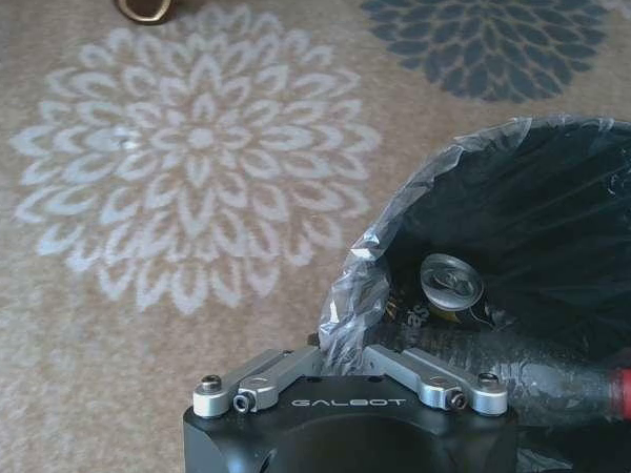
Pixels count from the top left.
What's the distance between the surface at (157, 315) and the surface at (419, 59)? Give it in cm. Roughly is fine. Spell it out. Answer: forty-nine centimetres
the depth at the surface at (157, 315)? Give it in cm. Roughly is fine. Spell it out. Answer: forty-five centimetres
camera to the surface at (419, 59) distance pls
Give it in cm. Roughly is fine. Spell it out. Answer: sixty centimetres
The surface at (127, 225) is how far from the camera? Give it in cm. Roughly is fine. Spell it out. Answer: forty-nine centimetres
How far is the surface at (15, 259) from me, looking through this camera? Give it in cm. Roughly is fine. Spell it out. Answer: forty-seven centimetres
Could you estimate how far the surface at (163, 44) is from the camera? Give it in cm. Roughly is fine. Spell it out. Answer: fifty-eight centimetres
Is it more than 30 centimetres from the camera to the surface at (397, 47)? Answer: yep
